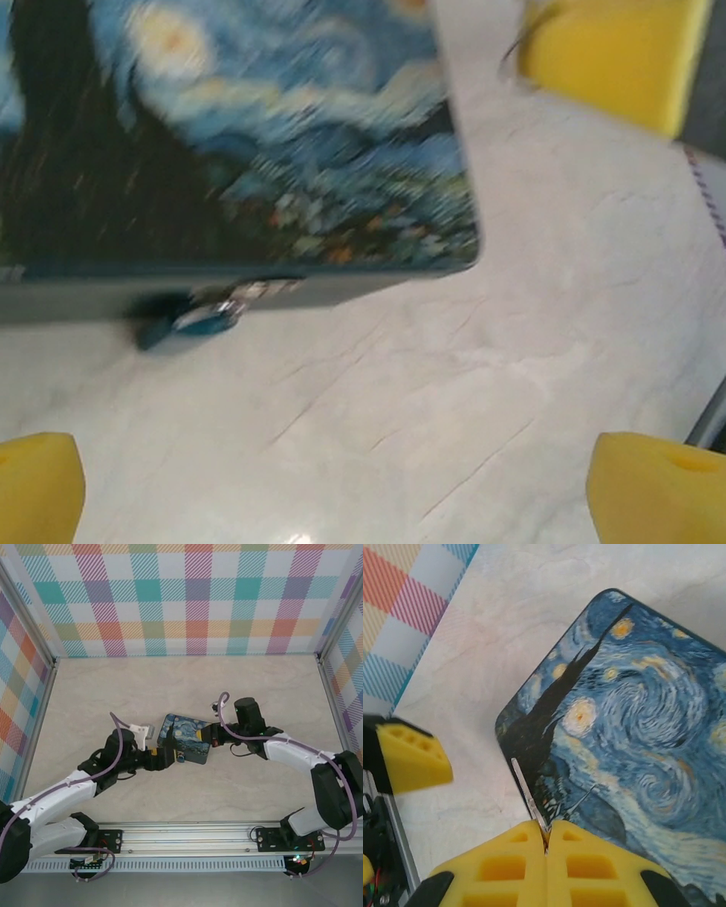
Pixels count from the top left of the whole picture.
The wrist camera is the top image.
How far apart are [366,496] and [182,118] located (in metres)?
0.171

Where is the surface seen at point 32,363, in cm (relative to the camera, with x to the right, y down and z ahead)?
(-10.0, 2.8, 17.7)

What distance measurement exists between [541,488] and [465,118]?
0.213 m

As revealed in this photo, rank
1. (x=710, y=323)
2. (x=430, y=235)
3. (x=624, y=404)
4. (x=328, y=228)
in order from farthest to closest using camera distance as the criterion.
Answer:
1. (x=710, y=323)
2. (x=624, y=404)
3. (x=430, y=235)
4. (x=328, y=228)

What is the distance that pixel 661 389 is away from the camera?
444 millimetres

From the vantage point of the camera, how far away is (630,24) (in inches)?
5.38

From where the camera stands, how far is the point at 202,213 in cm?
14.1

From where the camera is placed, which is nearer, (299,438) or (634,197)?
(299,438)

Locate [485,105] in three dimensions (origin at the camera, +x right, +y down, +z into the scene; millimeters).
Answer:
(78, -108, 385)

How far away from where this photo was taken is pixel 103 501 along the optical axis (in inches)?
7.13

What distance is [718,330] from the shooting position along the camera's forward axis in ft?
1.795

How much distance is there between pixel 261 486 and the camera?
0.218 m

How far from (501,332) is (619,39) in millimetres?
215

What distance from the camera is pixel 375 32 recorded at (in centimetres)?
20.2

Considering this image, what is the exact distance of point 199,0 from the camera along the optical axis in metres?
0.156

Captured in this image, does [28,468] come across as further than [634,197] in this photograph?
No

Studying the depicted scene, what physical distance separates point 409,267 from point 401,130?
0.047 meters
